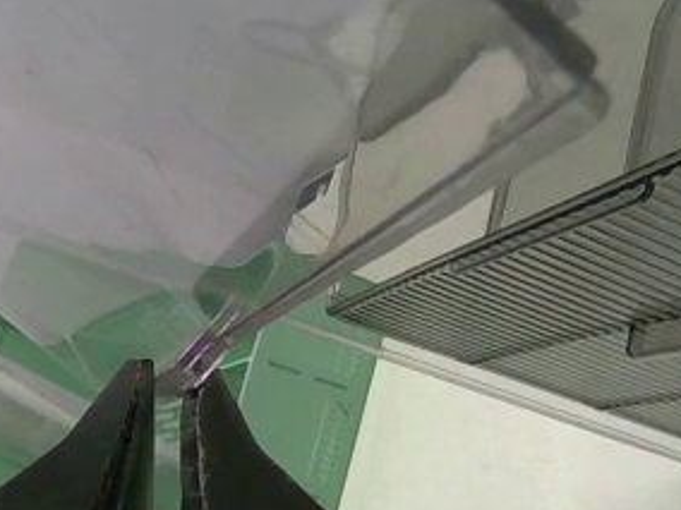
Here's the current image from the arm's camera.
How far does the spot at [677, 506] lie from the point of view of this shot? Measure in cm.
37 cm
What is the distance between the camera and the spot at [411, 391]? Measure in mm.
621 mm
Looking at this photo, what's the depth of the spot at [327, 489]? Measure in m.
0.66 m
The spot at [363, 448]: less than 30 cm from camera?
no
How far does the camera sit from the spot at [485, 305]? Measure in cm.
29 cm
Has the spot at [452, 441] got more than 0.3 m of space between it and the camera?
yes
